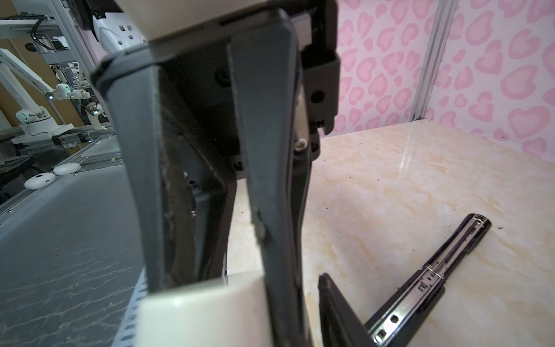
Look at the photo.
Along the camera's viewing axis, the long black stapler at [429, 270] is 9.3 in out.
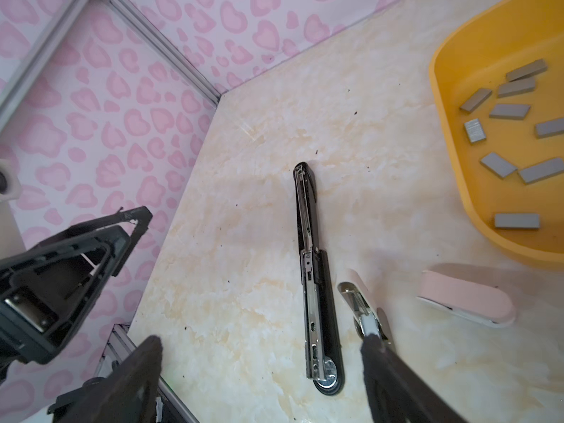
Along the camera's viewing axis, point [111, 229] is 6.2 in out.
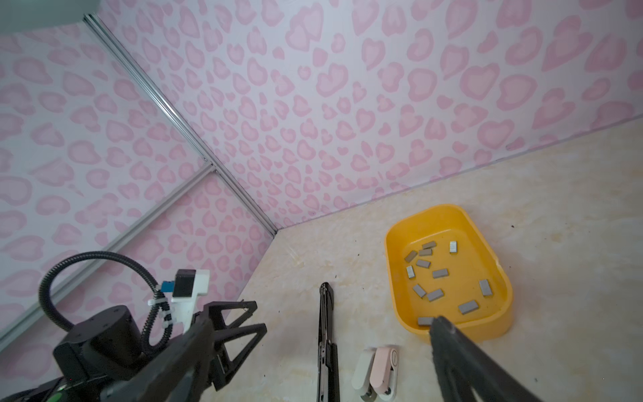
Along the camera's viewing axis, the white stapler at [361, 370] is 14.1 in out.
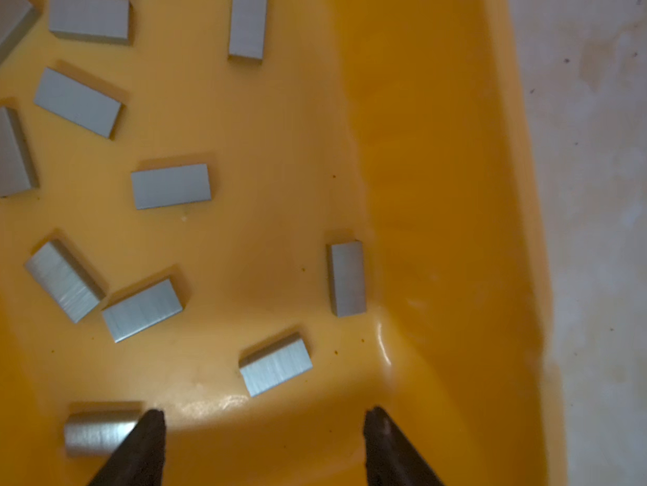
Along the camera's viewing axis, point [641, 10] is 6.8 in out.
